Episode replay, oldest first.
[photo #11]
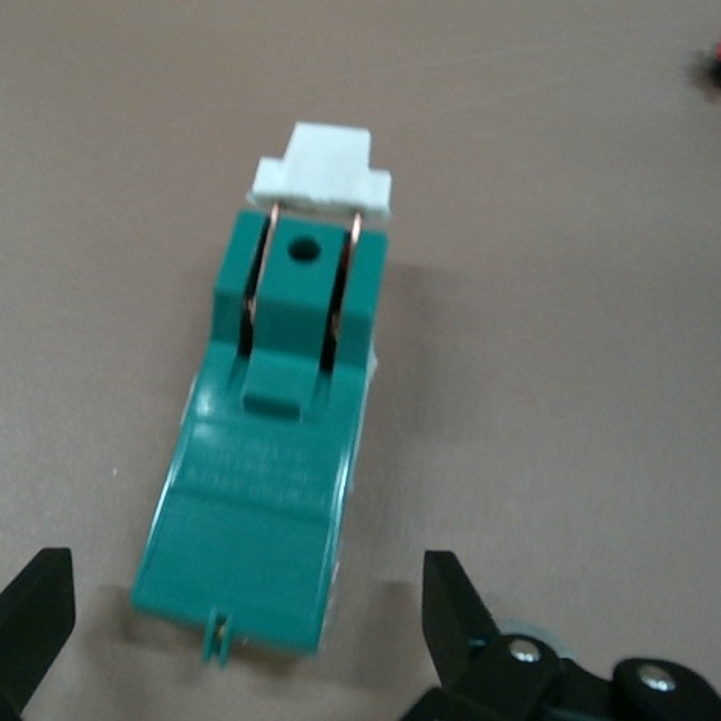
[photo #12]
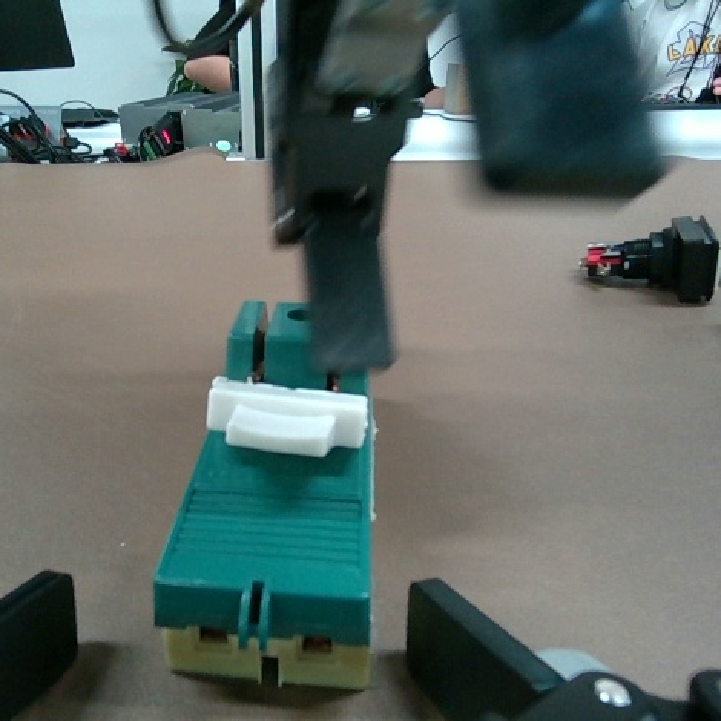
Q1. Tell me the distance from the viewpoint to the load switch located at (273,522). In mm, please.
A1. From where the picture was taken, the load switch located at (273,522) is about 128 mm away.

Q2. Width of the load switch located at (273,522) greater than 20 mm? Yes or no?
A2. yes

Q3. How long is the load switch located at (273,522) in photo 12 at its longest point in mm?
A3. The true length of the load switch located at (273,522) in photo 12, not its pixel size, is 97 mm.

